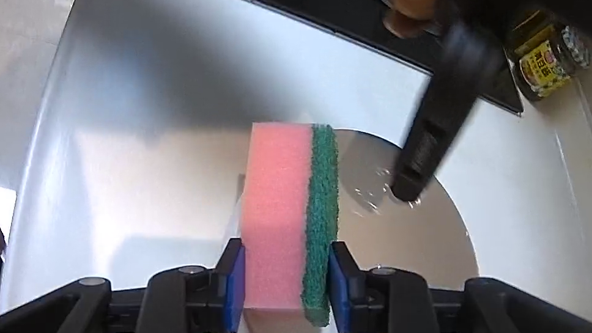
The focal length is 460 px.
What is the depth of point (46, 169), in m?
0.237
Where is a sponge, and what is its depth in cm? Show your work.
Position in the image: (291, 174)
Edge pixels: (241, 221), (336, 227)
Span in the image = √((336 - 241)² + (227 - 221)²) = 95 px
Physical span ≈ 3.2 cm
Distance from the camera = focal length · physical span / span in the image = 460 · 3.2 / 95 = 15.5 cm
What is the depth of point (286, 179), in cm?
15.7
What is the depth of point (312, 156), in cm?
16.1
